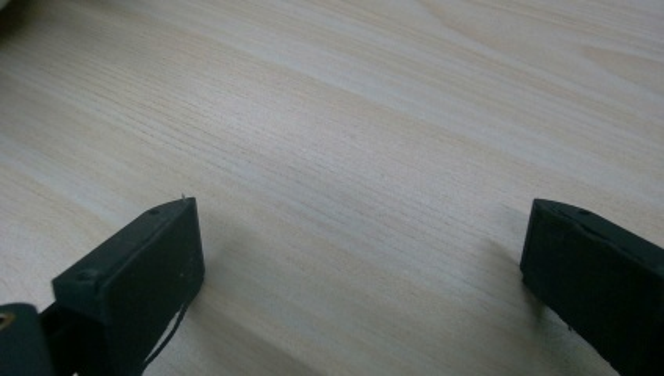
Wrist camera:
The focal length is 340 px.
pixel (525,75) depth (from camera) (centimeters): 13
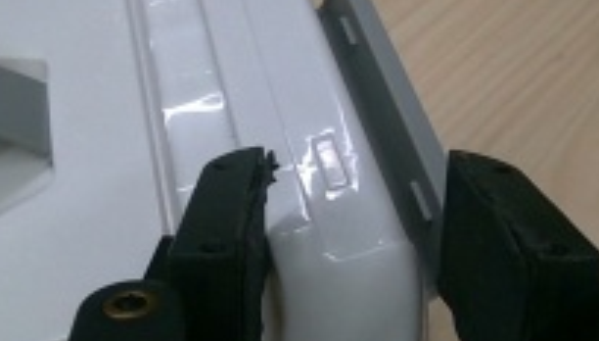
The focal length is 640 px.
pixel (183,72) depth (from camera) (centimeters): 17
